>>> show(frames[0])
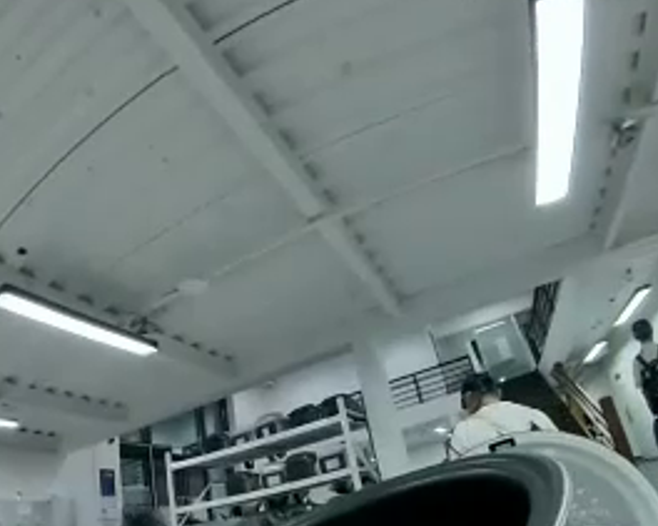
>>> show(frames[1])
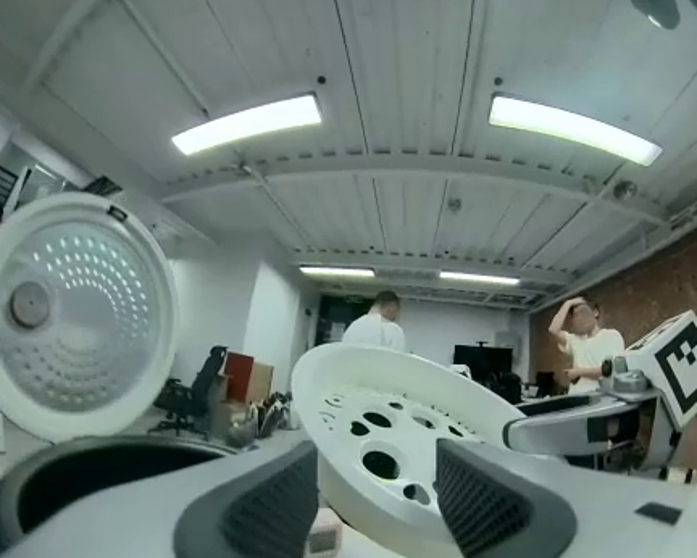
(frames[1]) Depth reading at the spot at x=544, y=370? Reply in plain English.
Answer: 350 cm from the camera.
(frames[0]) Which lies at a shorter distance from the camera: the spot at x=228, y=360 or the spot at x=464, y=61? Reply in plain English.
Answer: It's the spot at x=464, y=61.
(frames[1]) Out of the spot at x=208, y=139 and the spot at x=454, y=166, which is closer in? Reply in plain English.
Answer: That would be the spot at x=208, y=139.
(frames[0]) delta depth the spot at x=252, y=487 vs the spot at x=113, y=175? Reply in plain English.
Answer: Estimated 107 cm.
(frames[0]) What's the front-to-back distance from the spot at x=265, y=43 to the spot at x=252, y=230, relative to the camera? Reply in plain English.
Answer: Roughly 92 cm.
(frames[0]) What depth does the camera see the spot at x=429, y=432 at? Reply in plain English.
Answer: Approximately 664 cm.
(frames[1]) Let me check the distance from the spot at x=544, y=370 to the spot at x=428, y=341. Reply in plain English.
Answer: Somewhere around 238 cm.
